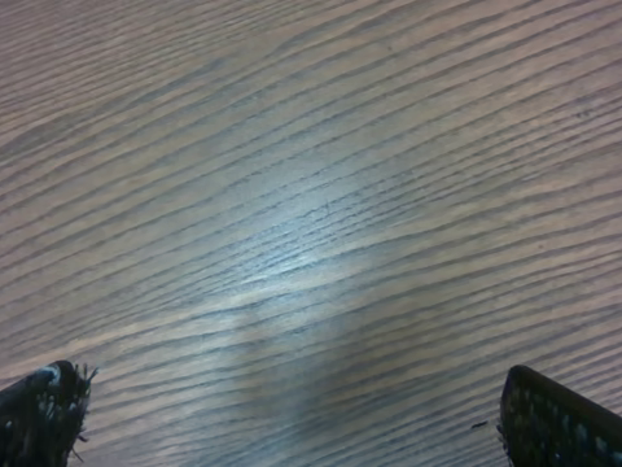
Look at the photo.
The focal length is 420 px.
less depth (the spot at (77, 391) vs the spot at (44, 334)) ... The spot at (77, 391).
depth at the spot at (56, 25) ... 23.5 cm.
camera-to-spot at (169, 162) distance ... 22.0 cm.
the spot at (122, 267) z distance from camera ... 21.3 cm.
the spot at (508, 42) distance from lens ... 22.4 cm.
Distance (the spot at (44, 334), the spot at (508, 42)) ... 28.5 cm.
